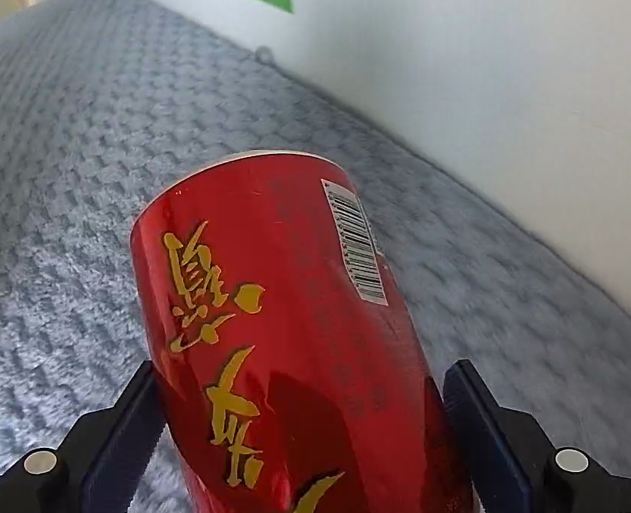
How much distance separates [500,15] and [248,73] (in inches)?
11.08

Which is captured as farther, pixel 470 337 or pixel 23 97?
pixel 23 97

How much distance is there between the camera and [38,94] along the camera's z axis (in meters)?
0.47

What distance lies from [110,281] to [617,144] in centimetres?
32.7

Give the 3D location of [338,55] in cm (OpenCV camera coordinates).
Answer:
(2.0, -17.0, 36.8)

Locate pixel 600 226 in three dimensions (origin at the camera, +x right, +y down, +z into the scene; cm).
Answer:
(17.7, -1.8, 24.9)

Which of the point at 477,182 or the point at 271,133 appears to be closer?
the point at 477,182

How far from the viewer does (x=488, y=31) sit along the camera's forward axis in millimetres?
241

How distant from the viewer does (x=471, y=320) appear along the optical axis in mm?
263

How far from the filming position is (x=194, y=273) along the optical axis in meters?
0.10

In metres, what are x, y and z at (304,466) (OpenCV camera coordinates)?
(-0.002, 0.038, 0.078)

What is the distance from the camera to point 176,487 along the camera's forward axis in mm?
212

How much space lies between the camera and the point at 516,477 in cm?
7.0

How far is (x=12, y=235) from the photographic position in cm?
32.9

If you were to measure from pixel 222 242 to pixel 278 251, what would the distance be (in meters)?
0.01

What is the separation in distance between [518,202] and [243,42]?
0.35m

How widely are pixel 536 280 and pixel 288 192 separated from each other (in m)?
0.23

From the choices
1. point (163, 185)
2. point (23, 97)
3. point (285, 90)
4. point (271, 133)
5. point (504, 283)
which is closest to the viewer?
point (504, 283)

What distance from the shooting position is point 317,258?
10.0 cm

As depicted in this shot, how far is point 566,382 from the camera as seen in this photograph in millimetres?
232

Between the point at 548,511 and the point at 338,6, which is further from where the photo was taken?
the point at 338,6

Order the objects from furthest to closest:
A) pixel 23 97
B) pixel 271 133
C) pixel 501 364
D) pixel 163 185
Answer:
pixel 23 97 > pixel 271 133 > pixel 163 185 > pixel 501 364

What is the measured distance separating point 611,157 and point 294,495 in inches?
9.56
